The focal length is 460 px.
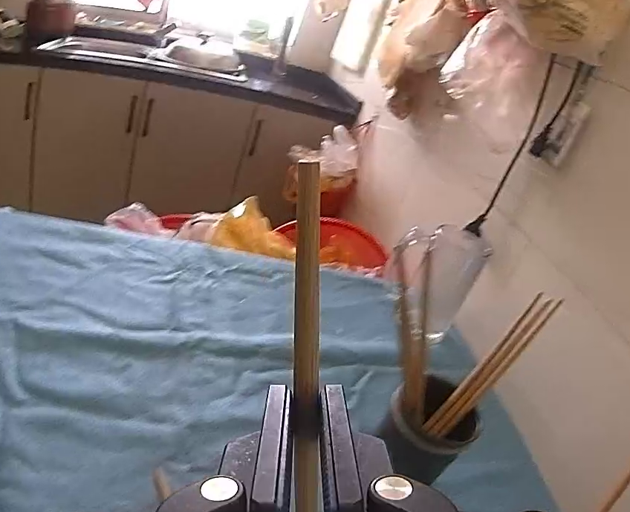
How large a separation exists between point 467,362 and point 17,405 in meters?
0.558

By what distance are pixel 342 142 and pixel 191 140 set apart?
1.680ft

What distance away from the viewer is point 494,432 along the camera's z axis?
1.645 ft

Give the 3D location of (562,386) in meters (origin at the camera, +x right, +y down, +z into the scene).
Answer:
(0.369, 0.188, 0.587)

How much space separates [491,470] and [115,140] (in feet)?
4.664

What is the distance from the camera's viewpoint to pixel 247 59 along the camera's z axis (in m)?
1.833

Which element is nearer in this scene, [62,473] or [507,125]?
[62,473]

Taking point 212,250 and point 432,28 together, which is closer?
point 212,250

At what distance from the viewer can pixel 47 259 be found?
1.617 feet

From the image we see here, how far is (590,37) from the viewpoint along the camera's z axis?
0.521m

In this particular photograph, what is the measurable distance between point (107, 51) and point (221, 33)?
59.8cm

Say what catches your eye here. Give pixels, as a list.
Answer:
- dark holder [434, 429]

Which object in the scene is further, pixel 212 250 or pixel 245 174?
pixel 245 174

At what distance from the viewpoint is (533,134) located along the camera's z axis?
0.709m

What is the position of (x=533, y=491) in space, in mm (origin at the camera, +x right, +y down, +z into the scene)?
(253, 265, 428)

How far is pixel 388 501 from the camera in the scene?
0.227 ft

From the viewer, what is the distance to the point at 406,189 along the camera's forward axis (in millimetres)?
1139

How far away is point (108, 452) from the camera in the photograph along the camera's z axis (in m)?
0.322
